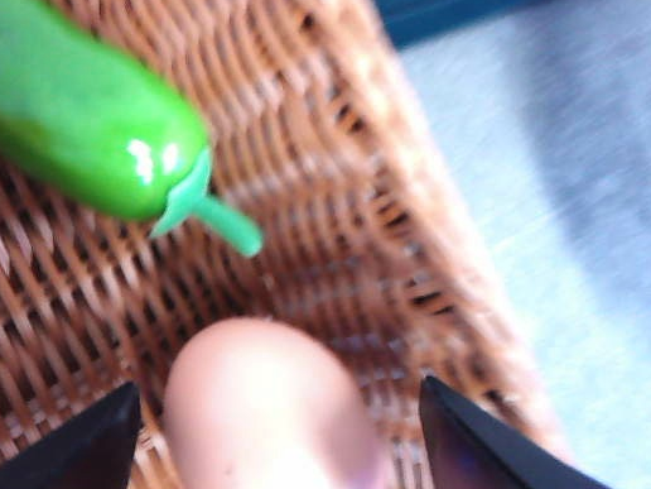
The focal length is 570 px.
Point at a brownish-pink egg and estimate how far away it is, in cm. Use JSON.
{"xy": [273, 440], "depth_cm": 11.3}
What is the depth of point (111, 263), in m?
0.140
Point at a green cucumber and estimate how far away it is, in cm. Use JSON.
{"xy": [34, 92], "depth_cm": 10.7}
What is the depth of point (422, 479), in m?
0.143
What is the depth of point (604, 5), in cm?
23.5
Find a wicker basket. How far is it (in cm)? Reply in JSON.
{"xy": [374, 143], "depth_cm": 11.5}
